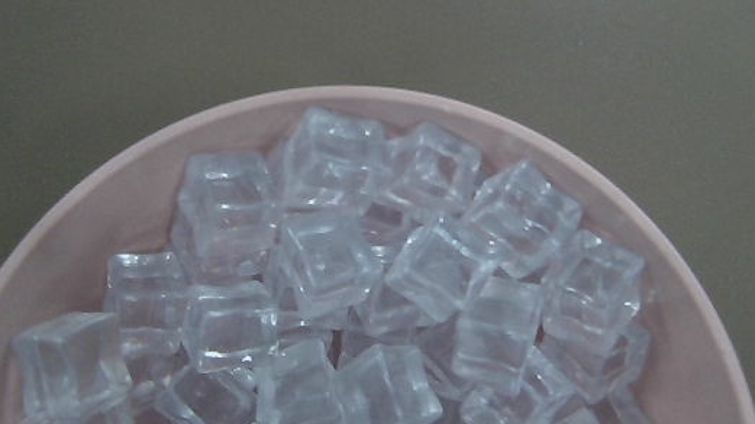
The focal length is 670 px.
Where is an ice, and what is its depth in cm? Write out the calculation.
Position in the image: (389, 401)
Opposite edges: (344, 409), (426, 382)
Size in pixels = sqrt((426 - 344)**2 + (409 - 382)**2) = 86 px
Real size ~ 2.5 cm
Distance from the camera = focal length * real size / size in pixels = 670 * 2.5 / 86 = 19.5 cm
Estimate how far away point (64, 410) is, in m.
0.182
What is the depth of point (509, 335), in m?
0.192
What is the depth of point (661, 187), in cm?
27.0
